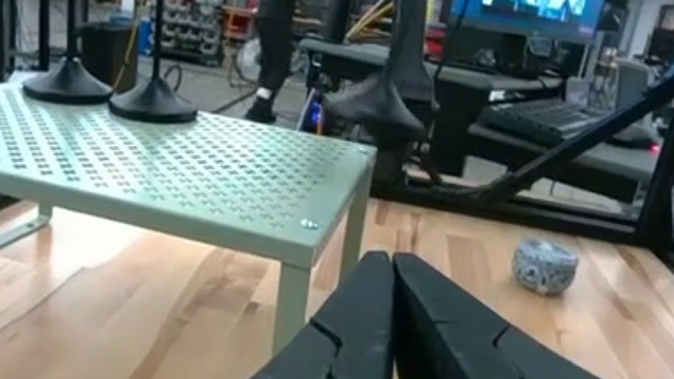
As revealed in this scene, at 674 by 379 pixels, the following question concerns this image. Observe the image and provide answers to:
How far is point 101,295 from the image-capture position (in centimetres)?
46.0

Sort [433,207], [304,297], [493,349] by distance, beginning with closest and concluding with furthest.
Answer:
[493,349], [304,297], [433,207]

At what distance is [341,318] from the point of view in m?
0.077

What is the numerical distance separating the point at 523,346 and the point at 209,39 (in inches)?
162.32

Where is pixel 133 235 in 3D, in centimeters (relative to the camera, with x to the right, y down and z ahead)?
(-19.8, 4.4, 55.6)

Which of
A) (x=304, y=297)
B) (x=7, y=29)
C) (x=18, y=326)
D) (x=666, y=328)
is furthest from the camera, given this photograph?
(x=7, y=29)

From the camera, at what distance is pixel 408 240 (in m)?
0.683

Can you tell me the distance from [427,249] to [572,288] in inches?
6.42

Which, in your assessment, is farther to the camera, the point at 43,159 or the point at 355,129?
the point at 355,129

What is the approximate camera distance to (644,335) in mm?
557

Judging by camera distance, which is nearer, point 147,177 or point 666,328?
point 147,177

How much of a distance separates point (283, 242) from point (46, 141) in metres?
0.189

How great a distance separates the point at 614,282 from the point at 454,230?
0.195 meters

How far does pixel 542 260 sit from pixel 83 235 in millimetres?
465

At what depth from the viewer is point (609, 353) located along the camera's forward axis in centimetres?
51.8

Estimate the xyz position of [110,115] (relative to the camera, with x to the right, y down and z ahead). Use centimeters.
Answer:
(-18.0, -5.9, 45.2)

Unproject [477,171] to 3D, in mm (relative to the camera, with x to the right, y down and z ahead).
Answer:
(247, -31, 1005)

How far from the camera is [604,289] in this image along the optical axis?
634mm

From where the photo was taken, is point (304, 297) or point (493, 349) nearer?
point (493, 349)

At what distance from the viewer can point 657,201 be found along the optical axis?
0.772 meters

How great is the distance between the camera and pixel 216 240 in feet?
0.949

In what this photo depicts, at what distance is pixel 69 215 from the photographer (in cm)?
57.5

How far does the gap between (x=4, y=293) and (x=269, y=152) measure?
0.766ft
